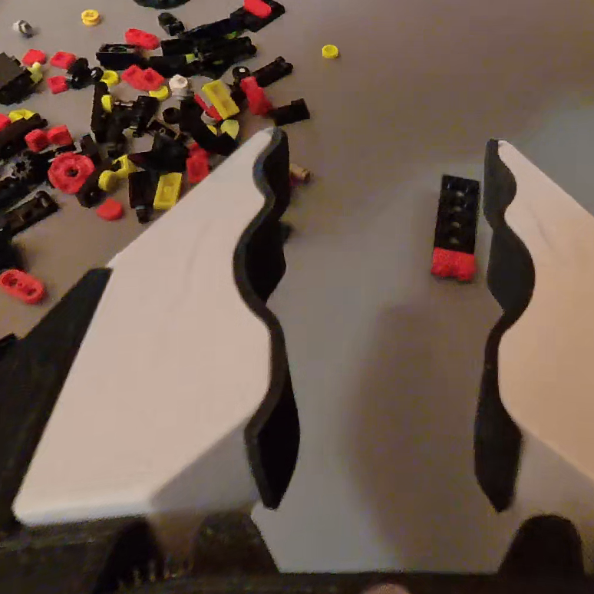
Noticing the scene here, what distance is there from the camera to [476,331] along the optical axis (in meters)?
0.222

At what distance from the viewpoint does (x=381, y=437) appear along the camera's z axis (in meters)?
0.206

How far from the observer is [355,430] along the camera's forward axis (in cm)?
20.7

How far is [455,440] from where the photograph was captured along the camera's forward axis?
0.671ft

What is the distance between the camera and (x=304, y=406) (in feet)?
0.695

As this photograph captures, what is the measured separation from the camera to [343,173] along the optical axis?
257 mm
